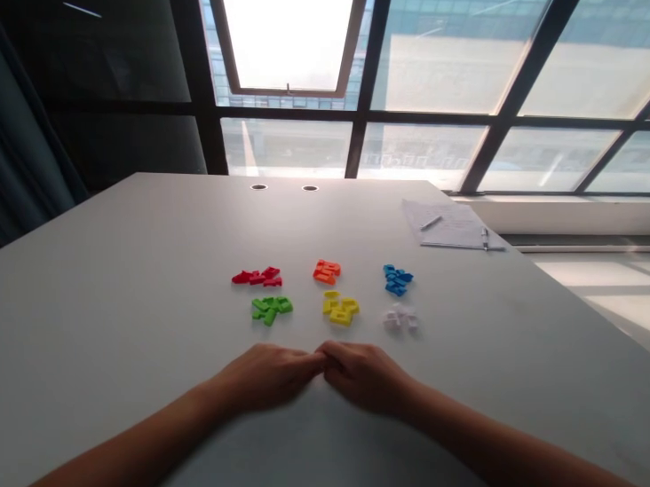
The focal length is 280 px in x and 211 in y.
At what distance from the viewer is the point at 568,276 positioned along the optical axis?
5.633 feet

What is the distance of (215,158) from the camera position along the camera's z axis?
1.516 m

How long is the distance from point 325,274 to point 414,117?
1507 mm

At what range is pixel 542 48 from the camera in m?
1.244

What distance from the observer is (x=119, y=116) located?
1.292 metres

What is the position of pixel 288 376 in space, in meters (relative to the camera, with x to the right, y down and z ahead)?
(-0.046, 0.216, 0.364)

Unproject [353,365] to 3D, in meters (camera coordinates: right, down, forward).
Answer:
(0.033, 0.196, 0.363)

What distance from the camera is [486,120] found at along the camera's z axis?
1578 millimetres

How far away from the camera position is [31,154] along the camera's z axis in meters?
1.205

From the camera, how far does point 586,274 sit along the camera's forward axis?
69.01 inches

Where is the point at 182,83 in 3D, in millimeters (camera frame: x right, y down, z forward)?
(-695, -1035, 1220)

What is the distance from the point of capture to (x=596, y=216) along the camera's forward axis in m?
1.990

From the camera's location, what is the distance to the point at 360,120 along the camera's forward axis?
4.721 ft

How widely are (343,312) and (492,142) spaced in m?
1.675
